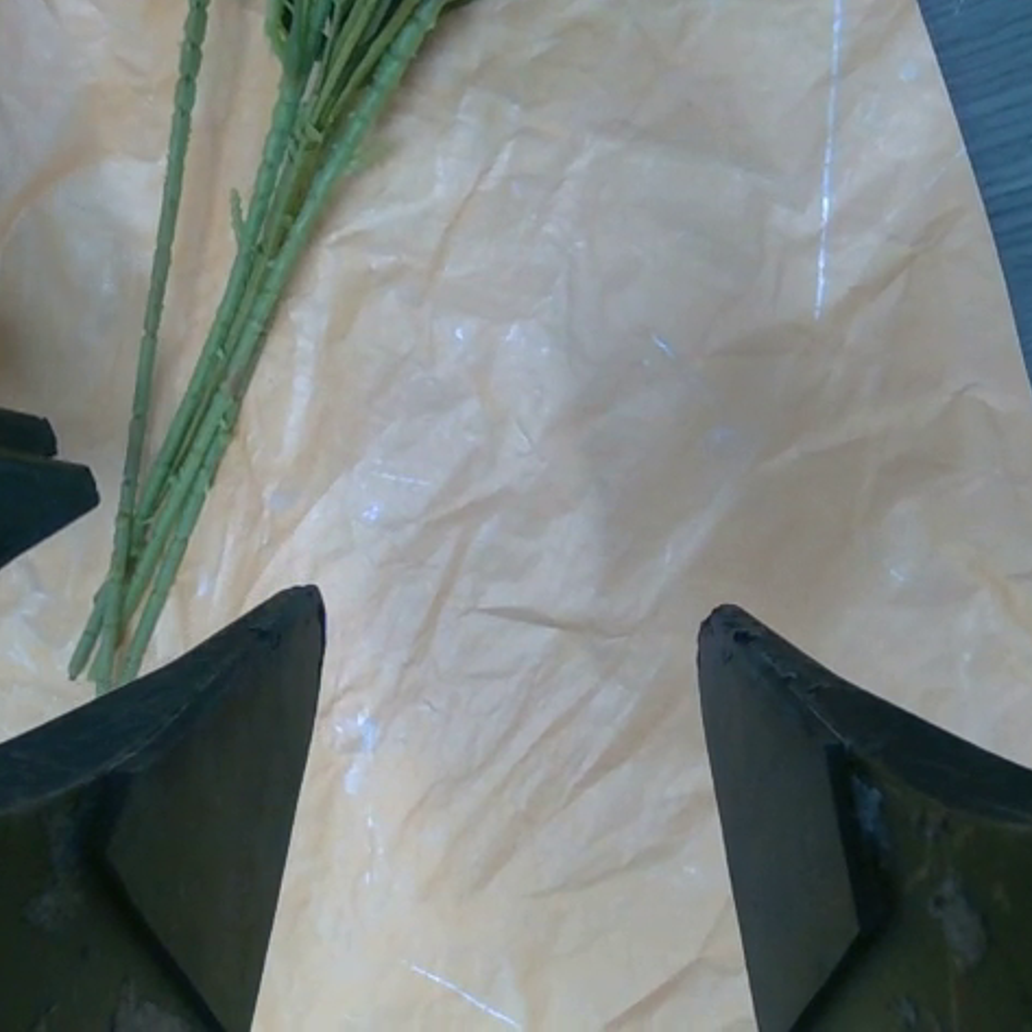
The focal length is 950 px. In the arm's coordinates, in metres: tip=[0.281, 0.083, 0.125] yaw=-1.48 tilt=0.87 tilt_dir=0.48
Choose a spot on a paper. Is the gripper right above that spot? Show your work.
Paper: pixel (644, 400)
Going straight down, the gripper lands at: (686, 538)
Error right in the picture: about -0.012 m
Error up in the picture: about 0.036 m
Picture right, in the arm's axes = (cos(yaw), sin(yaw)) = (cos(-1.48), sin(-1.48)) = (0.091, -0.996)
Picture up, in the arm's axes = (-sin(yaw), cos(yaw)) = (0.996, 0.091)
Move = error right * picture right + error up * picture up = -0.012 * (0.091, -0.996) + 0.036 * (0.996, 0.091) = (0.035, 0.015) m
Goal = tip + move = (0.281, 0.083) + (0.035, 0.015) = (0.316, 0.098) m
Length of the move = sqrt(0.035^2 + 0.015^2) = 0.038 m
Lined up (within 0.02 m)? 0.038 >= 0.02, so no
